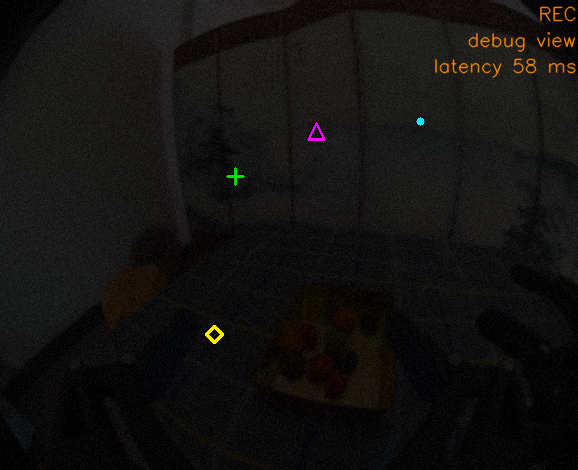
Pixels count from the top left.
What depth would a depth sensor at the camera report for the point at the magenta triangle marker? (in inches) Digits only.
43.0
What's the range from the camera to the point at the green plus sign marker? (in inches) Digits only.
57.8
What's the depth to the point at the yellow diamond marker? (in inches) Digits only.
14.5
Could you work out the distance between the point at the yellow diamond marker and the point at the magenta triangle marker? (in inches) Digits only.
43.3
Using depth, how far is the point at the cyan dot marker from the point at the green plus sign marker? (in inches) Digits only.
47.2
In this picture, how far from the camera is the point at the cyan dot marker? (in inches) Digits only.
30.7
